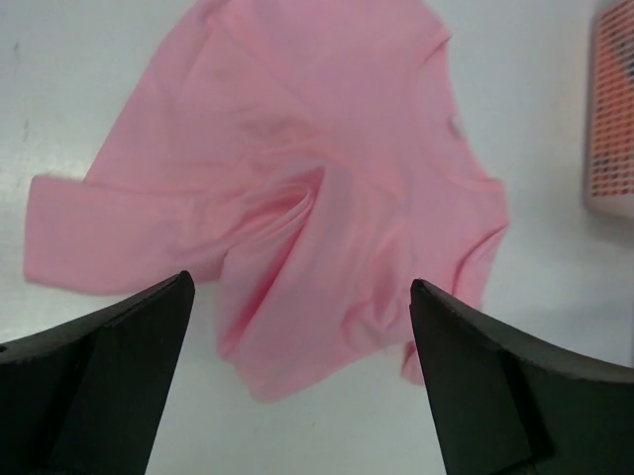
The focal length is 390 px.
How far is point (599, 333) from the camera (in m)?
0.581
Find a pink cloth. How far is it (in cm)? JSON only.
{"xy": [284, 158], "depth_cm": 37.3}
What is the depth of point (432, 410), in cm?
12.3
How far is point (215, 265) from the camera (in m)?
0.349
